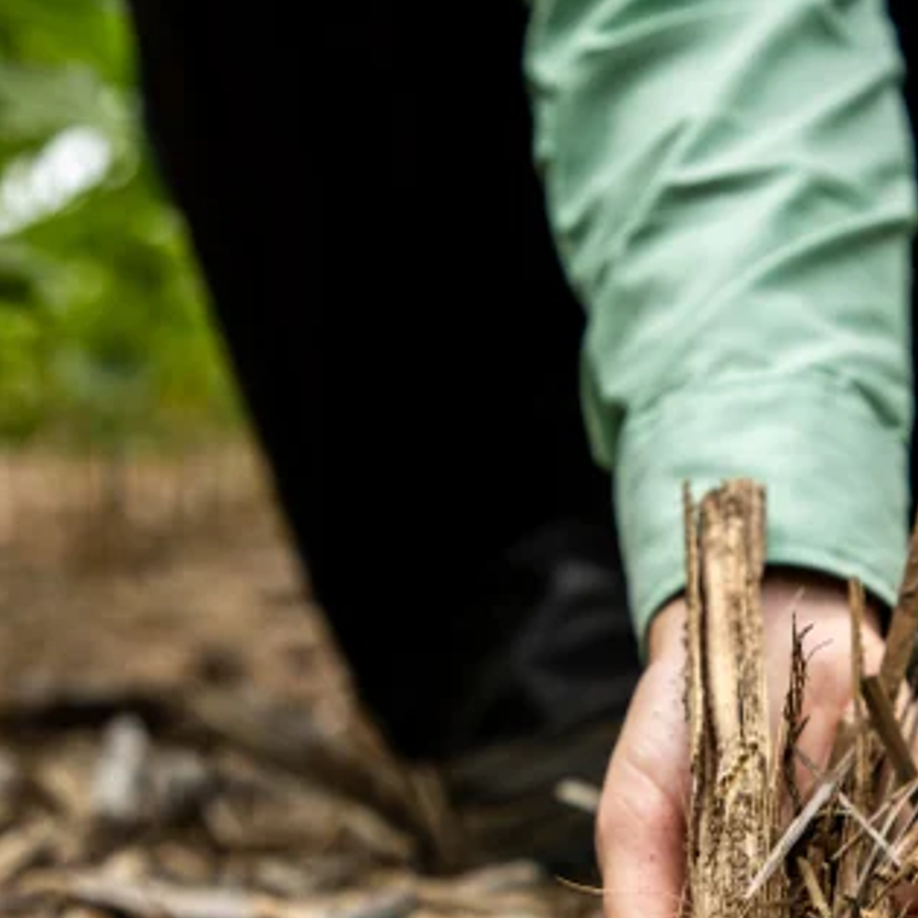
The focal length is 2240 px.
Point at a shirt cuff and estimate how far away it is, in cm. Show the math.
Location: (794, 470)
Opposite edges: (613, 488), (907, 476)
Size in the image = sqrt((907 - 613)**2 + (488 - 476)**2) = 294 px
Actual size ~ 9.8 cm
Depth = focal length * actual size / size in the image = 2240 * 9.8 / 294 = 74.7 cm
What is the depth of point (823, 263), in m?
0.766
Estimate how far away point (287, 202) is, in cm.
109.8
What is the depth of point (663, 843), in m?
0.701
